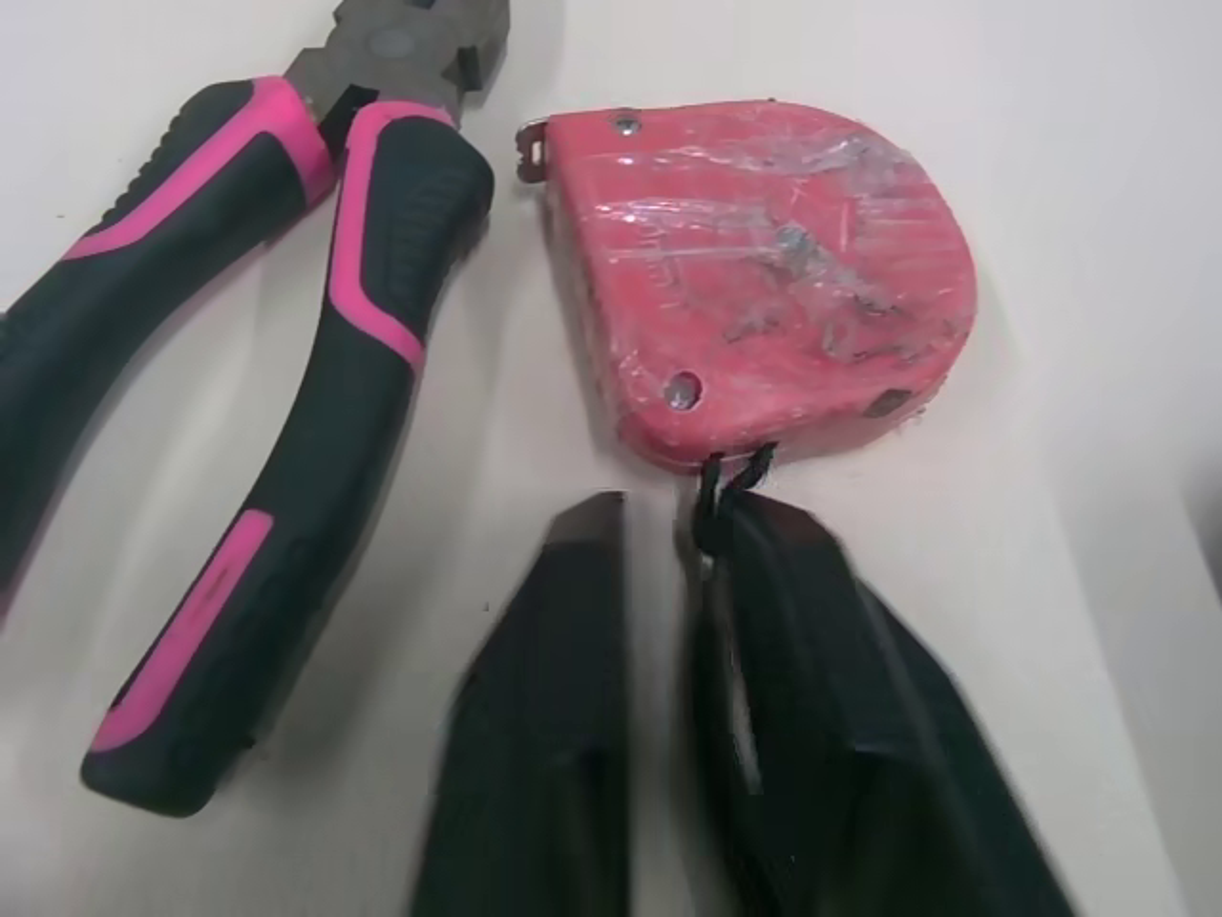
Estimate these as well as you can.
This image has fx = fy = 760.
[request] Tell me how far into the scene the tape measure sits, measured from the camera.
A: 10.2 cm B: 4.6 cm C: 15.3 cm D: 6.9 cm
[reply] A
[request] Length of the straight line joining the pliers and the tape measure?
A: 8.4 cm B: 12.7 cm C: 5.6 cm D: 19.2 cm
[reply] C
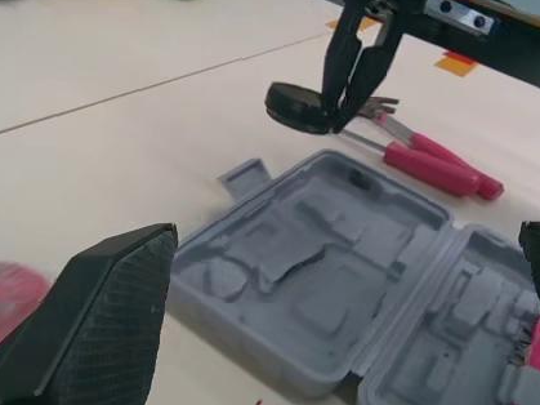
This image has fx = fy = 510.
[request] Tell me how far into the scene the tape roll sits, measured from the camera.
A: 46.7 cm B: 105.7 cm C: 70.3 cm D: 31.1 cm
[reply] D
